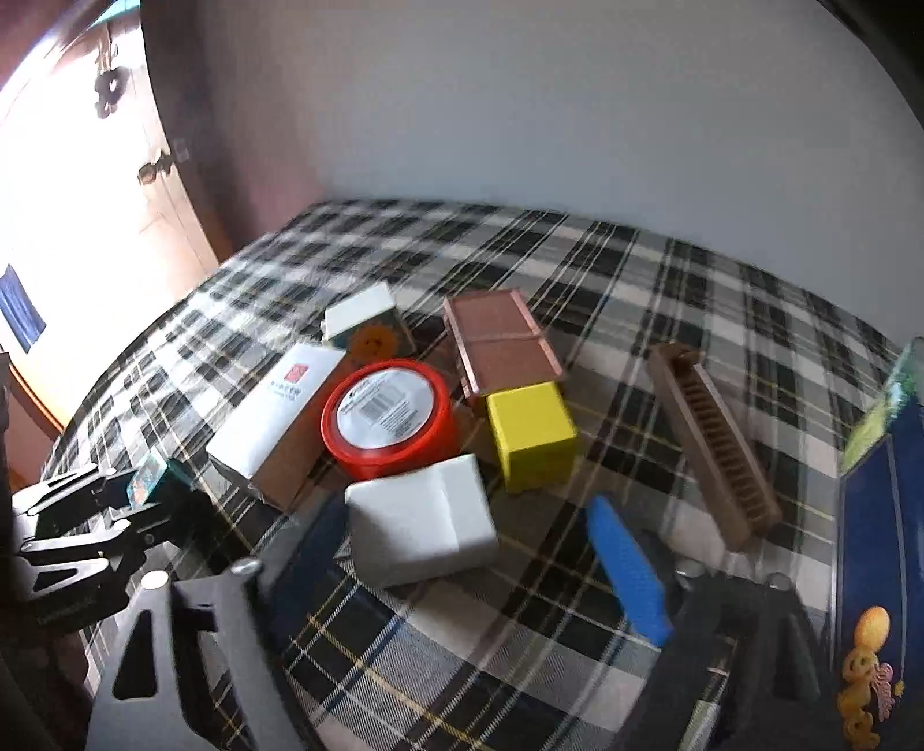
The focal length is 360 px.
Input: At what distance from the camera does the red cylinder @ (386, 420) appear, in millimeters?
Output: 132 millimeters
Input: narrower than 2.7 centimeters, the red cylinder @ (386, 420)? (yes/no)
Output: No
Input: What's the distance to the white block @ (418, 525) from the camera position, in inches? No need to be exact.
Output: 4 inches
